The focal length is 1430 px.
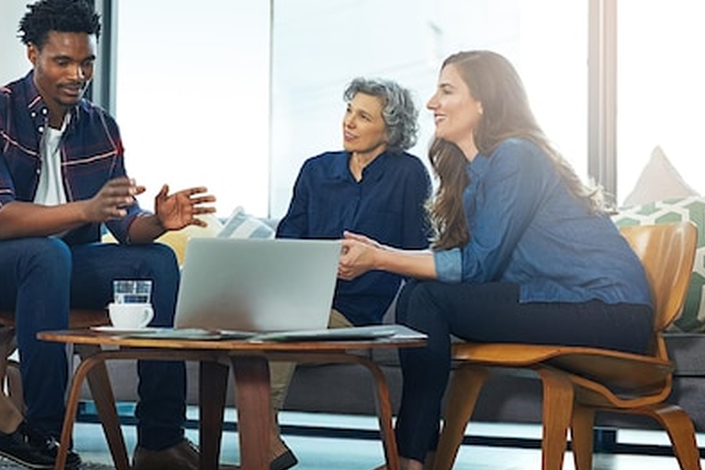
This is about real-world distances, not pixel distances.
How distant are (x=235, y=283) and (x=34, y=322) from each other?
696 millimetres

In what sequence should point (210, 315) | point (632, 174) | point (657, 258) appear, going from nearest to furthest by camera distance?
point (210, 315)
point (657, 258)
point (632, 174)

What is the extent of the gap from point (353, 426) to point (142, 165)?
1.36 meters

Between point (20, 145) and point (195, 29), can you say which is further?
point (195, 29)

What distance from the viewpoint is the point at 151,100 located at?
5.68m

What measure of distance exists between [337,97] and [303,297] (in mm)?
2747

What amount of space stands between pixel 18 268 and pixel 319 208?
1112 millimetres

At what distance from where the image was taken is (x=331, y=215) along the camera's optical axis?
407cm

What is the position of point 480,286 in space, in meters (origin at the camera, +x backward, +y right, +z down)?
(-3.16, 0.28, 0.11)

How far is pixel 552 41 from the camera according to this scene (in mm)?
4940

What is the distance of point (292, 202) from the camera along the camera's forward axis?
4.17 m

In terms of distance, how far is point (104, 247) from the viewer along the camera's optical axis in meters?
3.54

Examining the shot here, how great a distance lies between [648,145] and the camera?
15.8ft

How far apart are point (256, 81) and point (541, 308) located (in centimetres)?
261

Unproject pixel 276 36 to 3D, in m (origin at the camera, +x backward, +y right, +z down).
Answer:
(-5.47, -0.29, -0.76)

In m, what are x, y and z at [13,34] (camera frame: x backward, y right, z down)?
(-4.97, -1.19, -0.71)

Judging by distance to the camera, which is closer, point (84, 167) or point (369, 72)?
point (84, 167)

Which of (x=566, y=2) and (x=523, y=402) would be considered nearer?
(x=523, y=402)

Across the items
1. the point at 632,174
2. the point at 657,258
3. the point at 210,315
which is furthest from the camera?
the point at 632,174

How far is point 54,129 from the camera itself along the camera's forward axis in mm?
3635

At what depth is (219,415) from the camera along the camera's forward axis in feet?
10.9

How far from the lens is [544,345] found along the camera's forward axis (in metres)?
3.11

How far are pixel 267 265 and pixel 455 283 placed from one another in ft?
2.09
